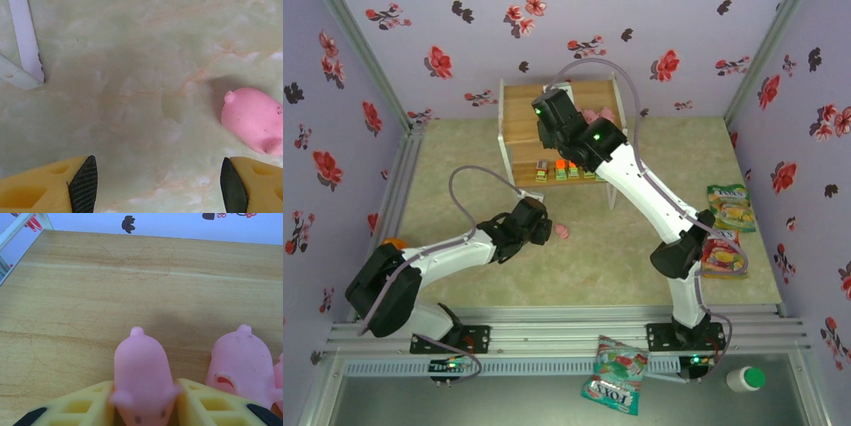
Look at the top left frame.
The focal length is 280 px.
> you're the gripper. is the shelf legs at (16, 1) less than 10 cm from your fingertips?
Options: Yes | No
No
